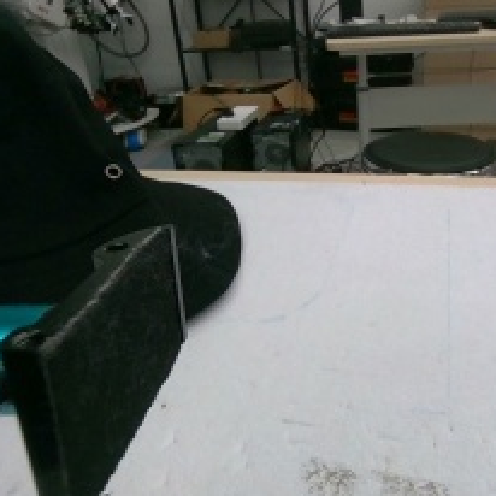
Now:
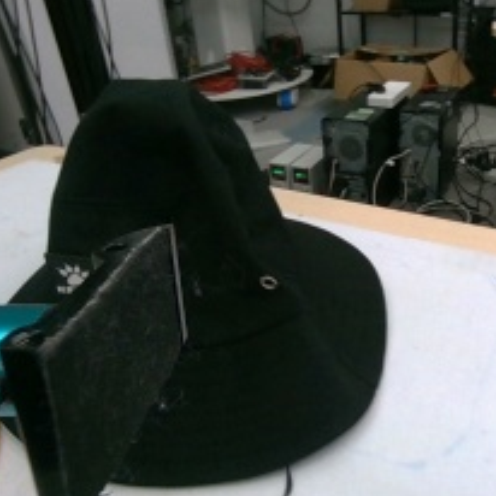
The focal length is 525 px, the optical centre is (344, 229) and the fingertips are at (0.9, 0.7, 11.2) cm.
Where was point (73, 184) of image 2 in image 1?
out of view
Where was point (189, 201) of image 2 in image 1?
[20, 117]
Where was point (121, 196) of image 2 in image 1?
out of view
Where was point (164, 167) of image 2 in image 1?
out of view
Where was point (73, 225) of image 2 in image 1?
out of view
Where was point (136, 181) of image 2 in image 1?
out of view
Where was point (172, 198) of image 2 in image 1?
[2, 116]
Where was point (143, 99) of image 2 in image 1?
out of view
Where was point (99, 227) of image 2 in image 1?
out of view
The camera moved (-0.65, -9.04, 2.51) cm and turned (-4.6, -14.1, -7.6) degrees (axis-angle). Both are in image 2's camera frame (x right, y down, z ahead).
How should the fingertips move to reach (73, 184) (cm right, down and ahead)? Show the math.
In image 1: out of view, so can't triangulate
Depth ≈ 28.0 cm
Right of the camera ≈ -14.6 cm
Down from the camera ≈ -2.5 cm
From the fingertips = (right, down, depth) − fingertips = (-14.6, -2.5, 28.0) − (0.9, 0.7, 11.2) = (-15.5, -3.2, 16.8) cm
Would closing now pinch that exact spot? no
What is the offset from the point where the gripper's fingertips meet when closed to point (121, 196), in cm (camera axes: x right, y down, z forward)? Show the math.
In image 1: out of view, so can't triangulate
Depth ≈ 28.6 cm
Right of the camera = (x − centre x) × depth ÷ focal length = (121 − 344) × 28.6 ÷ 525 = -12.1 cm
Down from the camera = (y − centre y) × depth ÷ focal length = (196 − 229) × 28.6 ÷ 525 = -1.8 cm
From the fingertips = (right, down, depth) − fingertips = (-12.1, -1.8, 28.6) − (0.9, 0.7, 11.2) = (-13.0, -2.5, 17.4) cm
Would closing now pinch that exact spot? no
